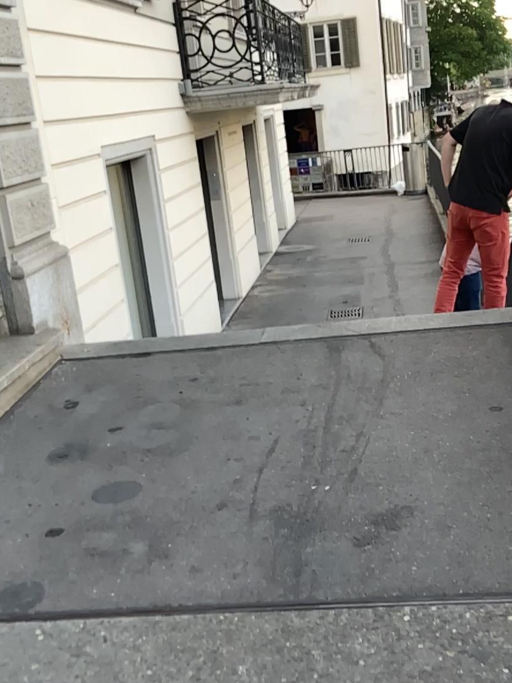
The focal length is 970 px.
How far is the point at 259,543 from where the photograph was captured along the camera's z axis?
10.3 feet

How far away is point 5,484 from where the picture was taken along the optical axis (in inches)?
151

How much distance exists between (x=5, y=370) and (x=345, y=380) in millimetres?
1645

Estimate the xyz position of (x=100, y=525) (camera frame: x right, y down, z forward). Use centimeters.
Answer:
(-54, 64, 340)

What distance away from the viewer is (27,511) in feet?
11.7

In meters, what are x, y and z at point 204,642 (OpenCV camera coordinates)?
(-0.14, 0.82, 2.66)

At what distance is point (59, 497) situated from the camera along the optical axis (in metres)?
3.65

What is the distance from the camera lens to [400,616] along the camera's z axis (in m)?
2.67

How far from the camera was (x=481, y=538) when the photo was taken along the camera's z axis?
3.01 meters

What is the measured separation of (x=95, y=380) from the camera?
4.95 meters

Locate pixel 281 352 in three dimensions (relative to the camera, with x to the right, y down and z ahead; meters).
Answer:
(0.13, 0.06, 4.94)

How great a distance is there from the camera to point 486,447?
3.61m

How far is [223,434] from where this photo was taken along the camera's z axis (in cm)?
402

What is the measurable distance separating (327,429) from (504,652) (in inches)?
62.6
